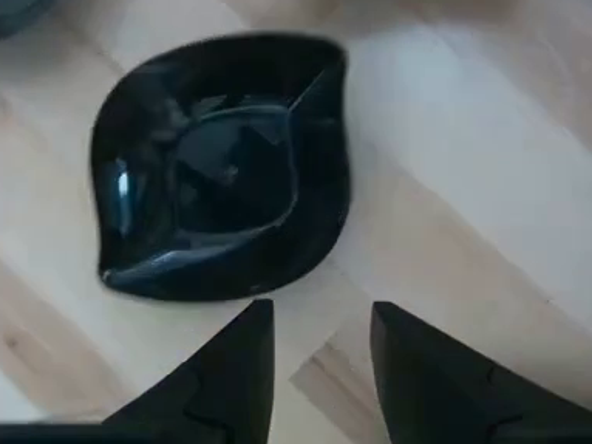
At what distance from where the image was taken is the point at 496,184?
0.172m

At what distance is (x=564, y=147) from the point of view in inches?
6.60

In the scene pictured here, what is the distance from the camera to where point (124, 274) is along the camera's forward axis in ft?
0.559

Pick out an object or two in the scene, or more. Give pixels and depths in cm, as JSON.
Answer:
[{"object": "leaf plate", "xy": [221, 166], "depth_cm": 16.6}]

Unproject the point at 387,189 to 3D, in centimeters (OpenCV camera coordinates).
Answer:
(3.2, -1.1, 17.9)

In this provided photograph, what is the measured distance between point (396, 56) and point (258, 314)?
0.114 m

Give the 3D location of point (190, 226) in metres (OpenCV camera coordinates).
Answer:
(-0.035, 0.002, 0.167)

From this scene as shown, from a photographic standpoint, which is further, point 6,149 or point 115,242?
point 6,149

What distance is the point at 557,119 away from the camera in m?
0.167

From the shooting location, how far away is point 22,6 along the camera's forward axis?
0.583 feet

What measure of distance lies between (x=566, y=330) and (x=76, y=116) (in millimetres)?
196

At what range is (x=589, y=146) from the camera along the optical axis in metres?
0.166

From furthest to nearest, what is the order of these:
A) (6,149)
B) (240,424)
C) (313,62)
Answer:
(6,149), (313,62), (240,424)

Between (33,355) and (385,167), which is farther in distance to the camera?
(33,355)

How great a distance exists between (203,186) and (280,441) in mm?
103

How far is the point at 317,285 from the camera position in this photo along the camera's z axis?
0.186m

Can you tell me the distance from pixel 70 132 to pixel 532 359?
19.2 centimetres

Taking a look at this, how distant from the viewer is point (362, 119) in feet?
0.585
